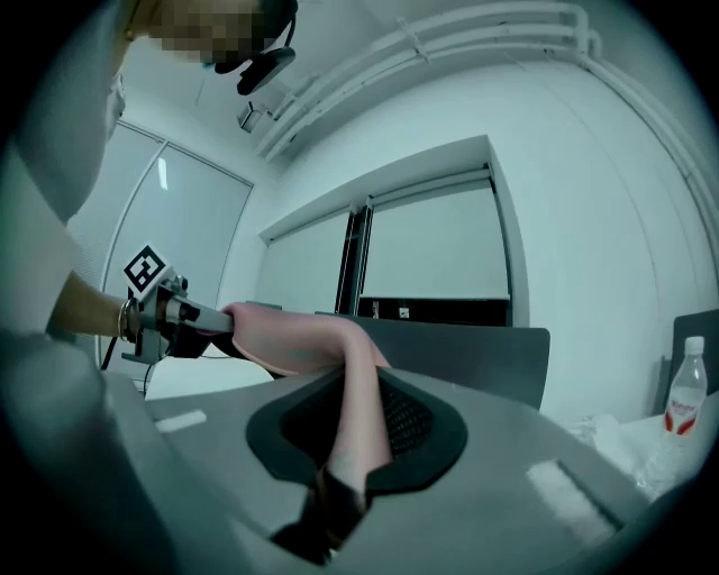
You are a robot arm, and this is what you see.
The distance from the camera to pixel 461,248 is 65.7 cm.
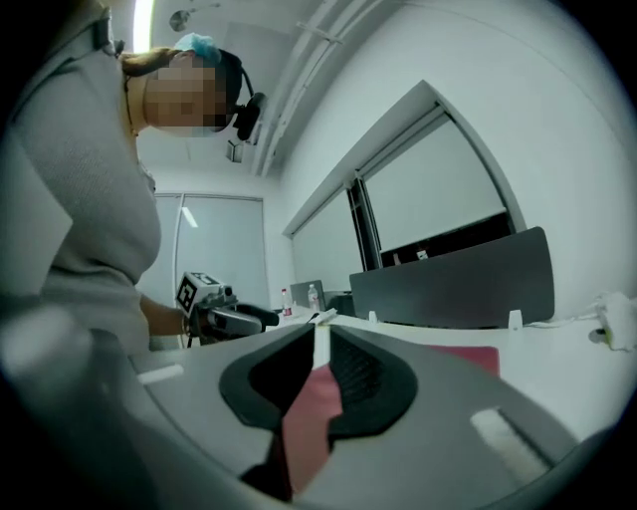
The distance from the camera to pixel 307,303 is 131.0 cm.
